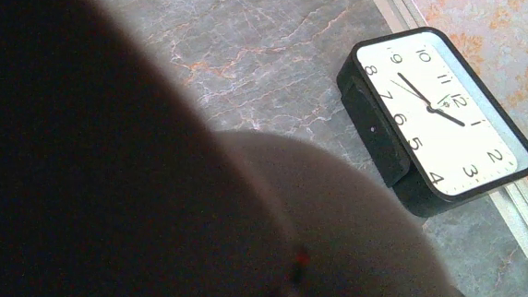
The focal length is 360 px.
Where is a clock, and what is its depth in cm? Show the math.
Location: (443, 144)
Opposite edges: (388, 35), (476, 196)
Size in the image = √((476 − 388)² + (196 − 35)²) = 183 px
Real size ≈ 14.5 cm
Depth = focal length × real size ÷ size in the image = 360 × 14.5 ÷ 183 = 28.5 cm
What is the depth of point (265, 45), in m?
0.352
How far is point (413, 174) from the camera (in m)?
0.259
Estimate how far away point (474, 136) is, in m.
0.278
